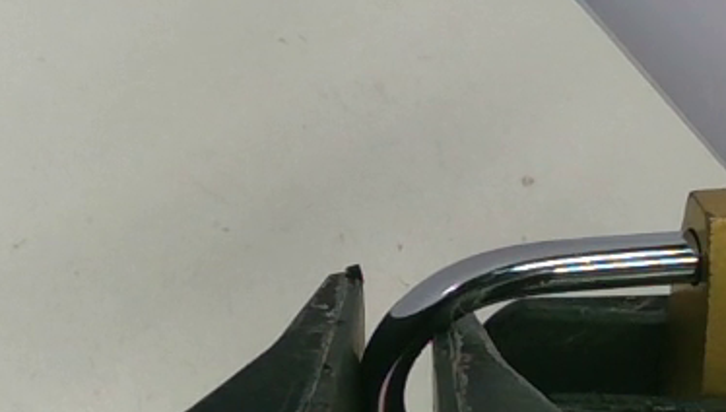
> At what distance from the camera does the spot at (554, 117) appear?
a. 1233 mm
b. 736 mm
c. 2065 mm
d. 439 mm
b.
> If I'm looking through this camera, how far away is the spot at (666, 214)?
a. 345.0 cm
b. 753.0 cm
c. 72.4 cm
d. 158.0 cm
c.
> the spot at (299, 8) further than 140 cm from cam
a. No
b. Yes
a.
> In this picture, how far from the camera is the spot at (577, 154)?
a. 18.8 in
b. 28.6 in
b.
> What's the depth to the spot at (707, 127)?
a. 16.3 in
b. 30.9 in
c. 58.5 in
b.
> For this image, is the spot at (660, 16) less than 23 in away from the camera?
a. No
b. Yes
a.
